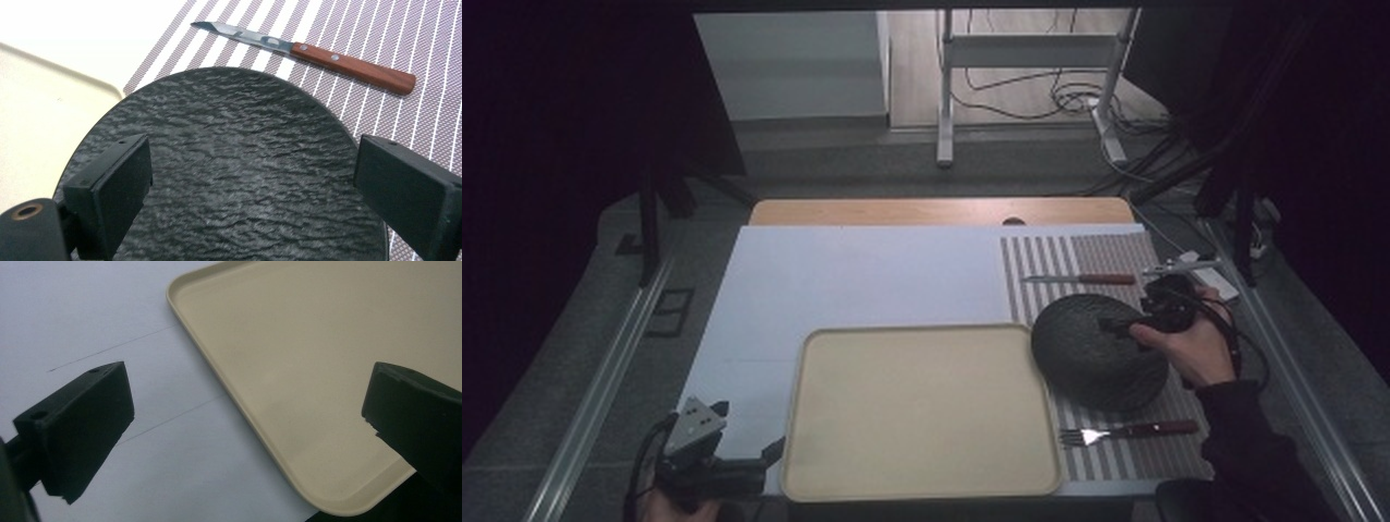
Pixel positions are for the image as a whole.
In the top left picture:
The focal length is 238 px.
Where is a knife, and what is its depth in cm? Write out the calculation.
Pixel: (316, 51)
Edge pixels: (194, 22), (413, 87)
Apparent span = sqrt((413 - 194)^2 + (87 - 22)^2) = 228 px
True span ≈ 20.5 cm
Depth = focal length * true span / apparent span = 238 * 20.5 / 228 = 21.4 cm
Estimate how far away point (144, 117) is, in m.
0.180
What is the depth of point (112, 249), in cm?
6.7
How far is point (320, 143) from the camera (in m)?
0.158
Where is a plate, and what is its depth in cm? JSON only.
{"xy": [240, 163], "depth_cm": 16.6}
